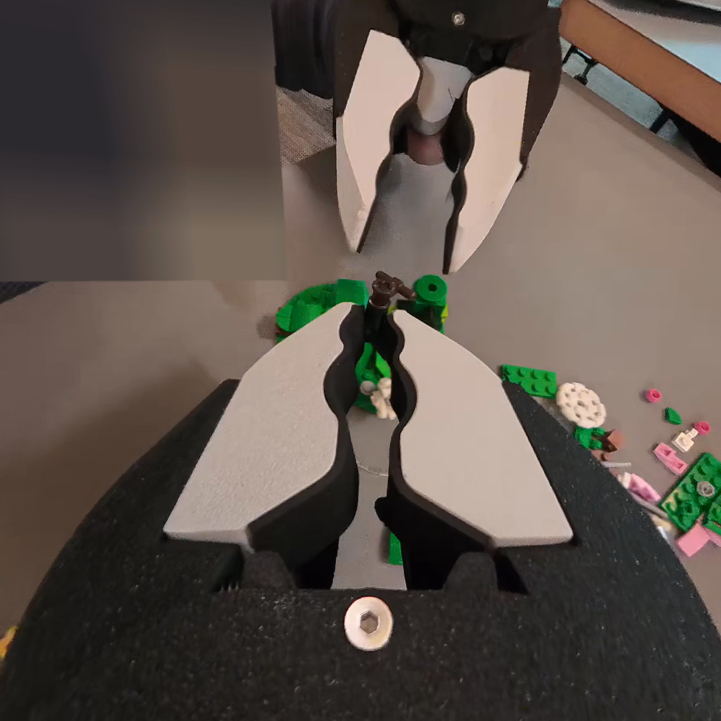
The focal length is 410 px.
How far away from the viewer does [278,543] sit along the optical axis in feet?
0.219

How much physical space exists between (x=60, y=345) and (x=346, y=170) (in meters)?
0.177

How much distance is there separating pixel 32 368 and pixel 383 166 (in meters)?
0.203

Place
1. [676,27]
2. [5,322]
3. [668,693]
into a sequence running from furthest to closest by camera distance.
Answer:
[676,27]
[5,322]
[668,693]

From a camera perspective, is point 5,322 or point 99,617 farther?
point 5,322

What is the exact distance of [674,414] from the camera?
0.230 meters

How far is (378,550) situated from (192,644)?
0.516 ft

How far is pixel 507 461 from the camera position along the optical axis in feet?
0.246

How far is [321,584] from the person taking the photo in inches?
7.34

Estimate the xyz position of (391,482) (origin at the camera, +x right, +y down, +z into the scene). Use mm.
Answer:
(6, 22, 75)

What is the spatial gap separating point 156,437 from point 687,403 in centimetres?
29.9

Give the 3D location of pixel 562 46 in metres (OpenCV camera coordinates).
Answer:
(0.240, -0.374, 0.456)

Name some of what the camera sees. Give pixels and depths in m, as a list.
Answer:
- build [308,305]: 0.224 m

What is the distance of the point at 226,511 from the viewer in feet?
0.222

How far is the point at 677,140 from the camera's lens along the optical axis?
35.8cm

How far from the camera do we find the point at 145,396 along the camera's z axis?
21.3 centimetres

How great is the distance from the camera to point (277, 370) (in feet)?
0.320

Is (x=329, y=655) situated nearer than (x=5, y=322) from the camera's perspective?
Yes
